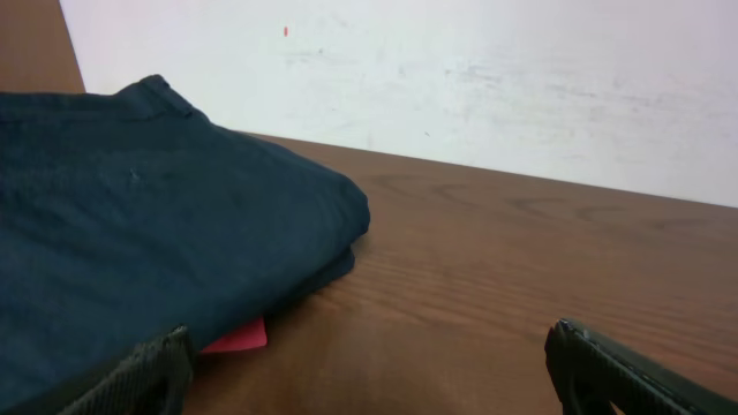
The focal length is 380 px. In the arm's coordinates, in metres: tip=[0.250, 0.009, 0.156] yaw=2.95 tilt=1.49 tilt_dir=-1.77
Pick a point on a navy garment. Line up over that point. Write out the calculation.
Navy garment: at (175, 225)
Spot straight below the gripper: below the image
Offset right in the image: about -0.104 m
Offset up in the image: about 0.109 m
Image right, in the arm's axes = (cos(yaw), sin(yaw)) = (cos(2.95), sin(2.95)) = (-0.982, 0.190)
Image up, in the arm's axes = (-sin(yaw), cos(yaw)) = (-0.190, -0.982)
Move = offset right * image right + offset up * image up = -0.104 * (-0.982, 0.190) + 0.109 * (-0.190, -0.982) = (0.081, -0.127) m
Target = tip + move = (0.250, 0.009) + (0.081, -0.127) = (0.331, -0.118) m
Length of the move = sqrt(0.081^2 + (-0.127)^2) = 0.151 m
Lined up before moving (within 0.02 m)? 0.151 >= 0.02, so no
